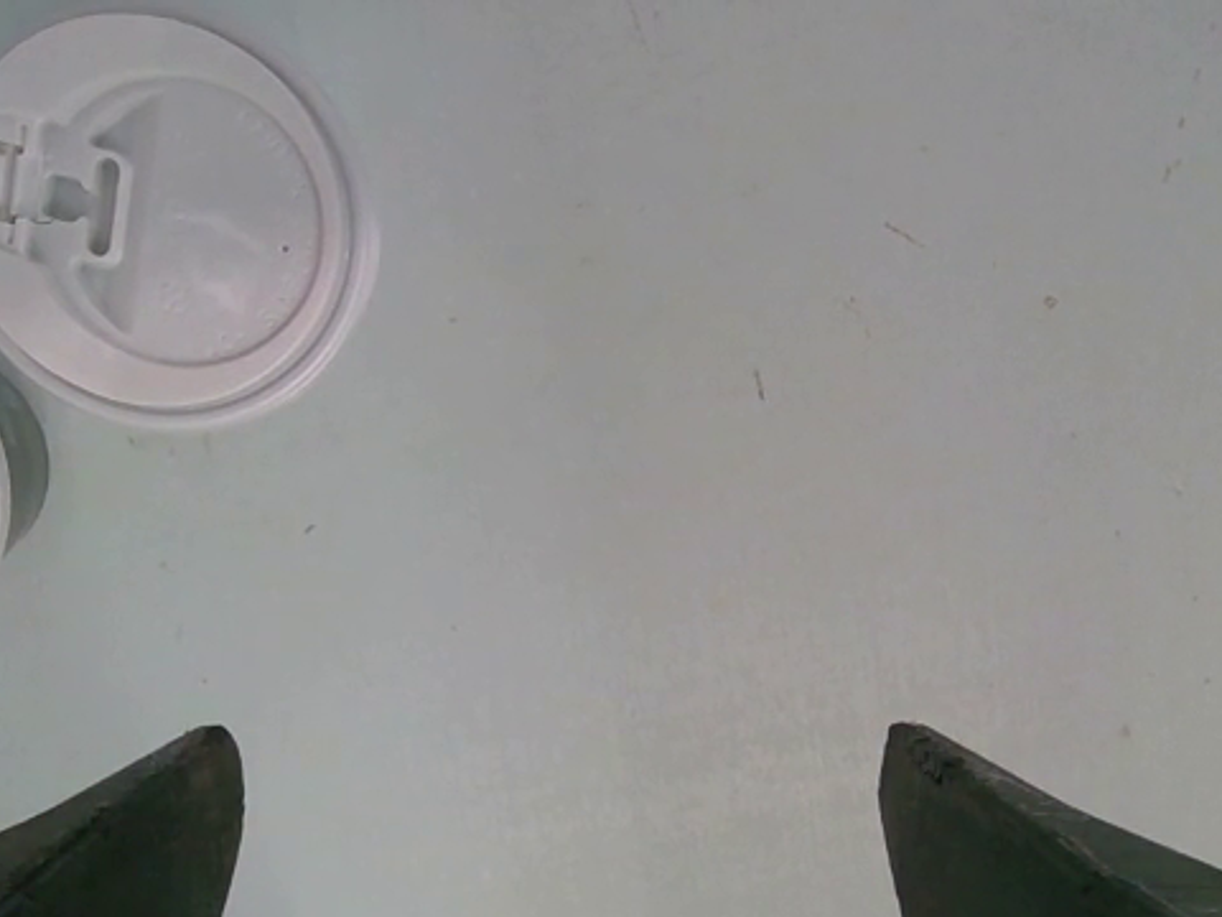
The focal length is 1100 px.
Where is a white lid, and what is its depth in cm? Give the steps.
Position in the image: (164, 253)
Endpoints: (14, 361), (288, 87)
Apparent span = sqrt((288 - 14)^2 + (361 - 87)^2) = 387 px
True span ≈ 8.2 cm
Depth = focal length * true span / apparent span = 1100 * 8.2 / 387 = 23.3 cm
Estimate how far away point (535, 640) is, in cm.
36.8
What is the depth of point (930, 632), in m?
0.389
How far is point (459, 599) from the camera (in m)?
0.360
